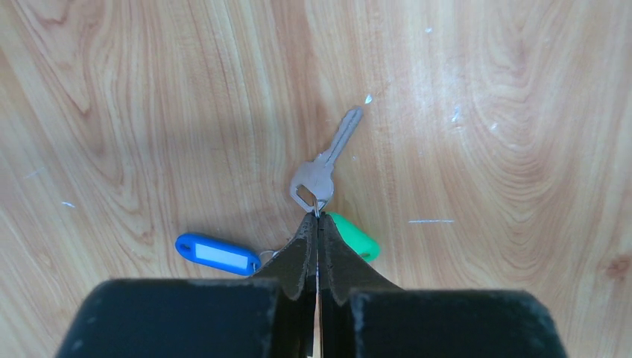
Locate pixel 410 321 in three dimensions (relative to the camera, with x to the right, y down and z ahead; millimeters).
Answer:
(9, 14, 32)

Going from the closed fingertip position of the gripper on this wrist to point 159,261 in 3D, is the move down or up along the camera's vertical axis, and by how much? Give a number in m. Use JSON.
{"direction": "down", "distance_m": 0.030}

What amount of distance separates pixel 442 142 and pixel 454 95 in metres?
0.021

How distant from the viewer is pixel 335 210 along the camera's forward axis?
16.9 cm

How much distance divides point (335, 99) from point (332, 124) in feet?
0.039

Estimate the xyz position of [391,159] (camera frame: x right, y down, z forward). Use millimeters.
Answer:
(34, -11, 156)

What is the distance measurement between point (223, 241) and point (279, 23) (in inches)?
4.60

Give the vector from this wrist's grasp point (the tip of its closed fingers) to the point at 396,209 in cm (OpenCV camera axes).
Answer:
(4.0, -0.3, 1.7)

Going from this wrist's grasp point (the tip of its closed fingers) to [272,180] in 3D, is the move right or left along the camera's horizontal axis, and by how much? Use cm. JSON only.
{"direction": "left", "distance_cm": 2.4}

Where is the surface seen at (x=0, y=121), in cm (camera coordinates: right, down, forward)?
(-16.4, -3.1, 16.3)

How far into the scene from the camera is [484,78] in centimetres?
13.8

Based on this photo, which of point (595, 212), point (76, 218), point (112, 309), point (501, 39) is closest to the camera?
point (112, 309)

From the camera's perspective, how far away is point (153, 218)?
0.589 feet

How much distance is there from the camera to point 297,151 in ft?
0.518

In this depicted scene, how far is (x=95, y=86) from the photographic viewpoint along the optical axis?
15.2cm

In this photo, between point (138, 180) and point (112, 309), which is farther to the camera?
point (138, 180)

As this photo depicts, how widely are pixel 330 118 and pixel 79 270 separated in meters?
0.184

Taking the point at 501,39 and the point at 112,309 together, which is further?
the point at 501,39

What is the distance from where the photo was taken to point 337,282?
0.075m

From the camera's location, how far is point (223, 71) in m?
0.145

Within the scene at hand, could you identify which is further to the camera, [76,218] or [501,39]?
[76,218]

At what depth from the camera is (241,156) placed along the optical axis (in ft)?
0.529

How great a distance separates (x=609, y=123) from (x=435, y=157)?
0.249 feet

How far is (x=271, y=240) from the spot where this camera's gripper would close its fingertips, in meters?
0.043

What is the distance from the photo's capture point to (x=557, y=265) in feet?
0.566

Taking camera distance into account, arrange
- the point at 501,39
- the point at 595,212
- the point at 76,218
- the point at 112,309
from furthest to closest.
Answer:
the point at 76,218 > the point at 595,212 > the point at 501,39 > the point at 112,309

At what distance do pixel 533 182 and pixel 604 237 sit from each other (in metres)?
0.052
